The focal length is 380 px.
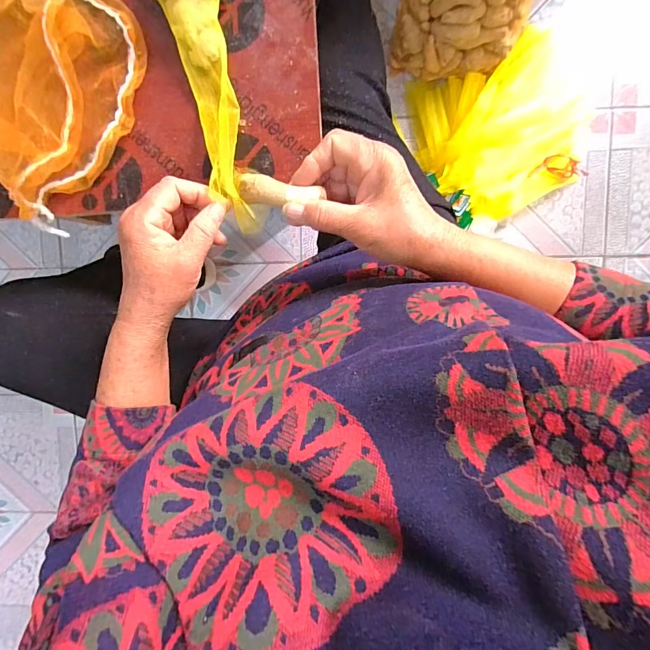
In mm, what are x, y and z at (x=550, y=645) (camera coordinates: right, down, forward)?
(74, 106, 133)

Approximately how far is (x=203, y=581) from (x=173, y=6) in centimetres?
44.3

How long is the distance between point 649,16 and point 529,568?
1.174 m

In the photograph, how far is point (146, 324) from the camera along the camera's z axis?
0.955ft

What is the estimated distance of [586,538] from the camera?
0.450ft

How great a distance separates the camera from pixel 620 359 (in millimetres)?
141

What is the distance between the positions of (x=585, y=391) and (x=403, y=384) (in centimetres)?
6.5

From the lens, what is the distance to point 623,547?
0.133 m

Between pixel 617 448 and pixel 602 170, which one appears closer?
pixel 617 448

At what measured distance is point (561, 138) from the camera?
785 millimetres

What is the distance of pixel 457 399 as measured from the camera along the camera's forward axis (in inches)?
6.08

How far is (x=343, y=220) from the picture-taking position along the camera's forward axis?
0.268 metres

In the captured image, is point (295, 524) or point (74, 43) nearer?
point (295, 524)

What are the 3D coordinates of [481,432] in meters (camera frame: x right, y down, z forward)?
(0.062, 0.043, 0.155)

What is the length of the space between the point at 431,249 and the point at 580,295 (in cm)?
12.0

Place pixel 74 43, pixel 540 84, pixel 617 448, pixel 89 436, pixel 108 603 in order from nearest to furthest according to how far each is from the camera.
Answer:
pixel 617 448
pixel 108 603
pixel 89 436
pixel 74 43
pixel 540 84

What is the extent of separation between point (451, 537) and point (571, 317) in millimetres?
217

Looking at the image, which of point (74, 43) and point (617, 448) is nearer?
point (617, 448)

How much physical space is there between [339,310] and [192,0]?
32.6 cm

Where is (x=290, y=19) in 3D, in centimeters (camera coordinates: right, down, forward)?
(-3.3, -29.6, 35.0)

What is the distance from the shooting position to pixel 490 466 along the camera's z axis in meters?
0.154

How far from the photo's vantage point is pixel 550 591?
0.447ft

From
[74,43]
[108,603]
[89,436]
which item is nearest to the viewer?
[108,603]
